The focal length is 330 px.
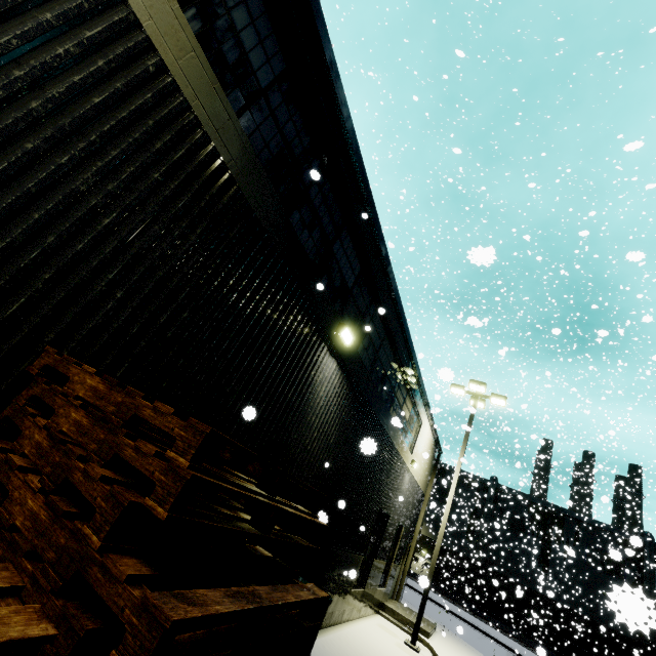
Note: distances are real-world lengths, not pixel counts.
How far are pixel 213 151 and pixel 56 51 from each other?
143 cm

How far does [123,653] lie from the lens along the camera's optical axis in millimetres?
1225

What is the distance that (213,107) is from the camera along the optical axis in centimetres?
356

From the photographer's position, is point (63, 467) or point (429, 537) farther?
point (429, 537)

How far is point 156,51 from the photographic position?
2.99 meters

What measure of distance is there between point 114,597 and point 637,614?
219 cm

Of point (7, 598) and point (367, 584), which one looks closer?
point (7, 598)

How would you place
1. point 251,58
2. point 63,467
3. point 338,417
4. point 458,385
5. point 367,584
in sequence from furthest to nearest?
point 458,385 → point 367,584 → point 338,417 → point 251,58 → point 63,467

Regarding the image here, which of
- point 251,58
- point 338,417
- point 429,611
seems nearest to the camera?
point 251,58

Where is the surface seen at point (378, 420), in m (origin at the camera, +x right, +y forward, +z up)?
(1.50, 9.69, -2.74)

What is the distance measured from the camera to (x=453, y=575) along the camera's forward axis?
44.7 metres

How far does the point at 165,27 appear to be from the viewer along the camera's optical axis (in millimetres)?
3020

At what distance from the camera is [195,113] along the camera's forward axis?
3396 mm

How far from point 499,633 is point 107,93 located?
40.2 m

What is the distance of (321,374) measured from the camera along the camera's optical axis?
21.1 ft

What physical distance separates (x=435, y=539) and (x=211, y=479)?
57.2m

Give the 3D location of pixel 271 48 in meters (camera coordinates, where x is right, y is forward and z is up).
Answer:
(-0.74, 4.25, 3.62)

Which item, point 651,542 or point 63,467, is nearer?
point 63,467

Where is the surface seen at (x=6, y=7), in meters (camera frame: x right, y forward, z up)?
(-2.14, 2.18, 2.13)

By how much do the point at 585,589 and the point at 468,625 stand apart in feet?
90.1

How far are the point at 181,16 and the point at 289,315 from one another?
3.59m

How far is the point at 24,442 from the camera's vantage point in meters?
2.16

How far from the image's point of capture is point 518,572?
140 ft
